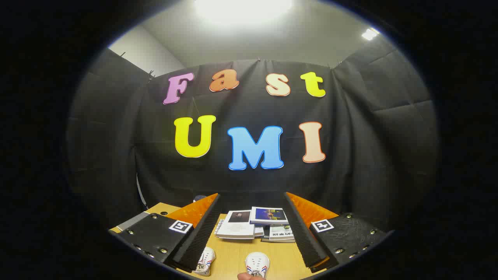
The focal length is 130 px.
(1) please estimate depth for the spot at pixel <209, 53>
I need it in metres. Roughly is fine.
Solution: 1.52 m
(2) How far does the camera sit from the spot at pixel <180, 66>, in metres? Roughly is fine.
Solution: 1.60 m
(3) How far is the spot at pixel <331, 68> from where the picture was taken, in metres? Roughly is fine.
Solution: 0.80 m
